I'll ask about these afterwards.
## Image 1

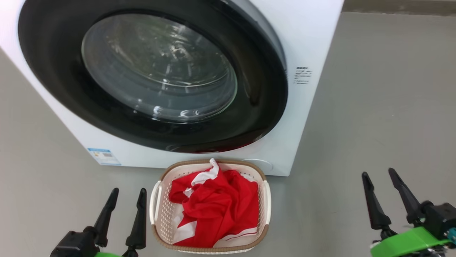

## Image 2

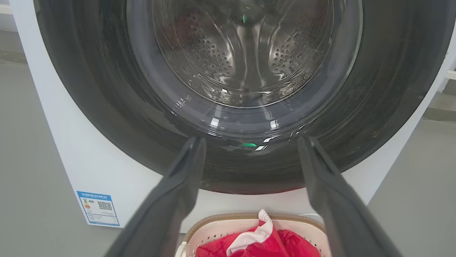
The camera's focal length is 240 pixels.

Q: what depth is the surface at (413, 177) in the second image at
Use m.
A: 0.794
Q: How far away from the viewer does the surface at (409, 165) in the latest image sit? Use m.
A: 0.842
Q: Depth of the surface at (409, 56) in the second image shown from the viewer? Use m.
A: 0.263
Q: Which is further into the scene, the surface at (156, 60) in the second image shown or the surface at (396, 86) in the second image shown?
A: surface at (156, 60) in the second image shown
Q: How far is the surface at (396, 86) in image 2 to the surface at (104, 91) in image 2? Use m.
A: 0.384
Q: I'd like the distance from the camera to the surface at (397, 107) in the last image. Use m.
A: 0.302
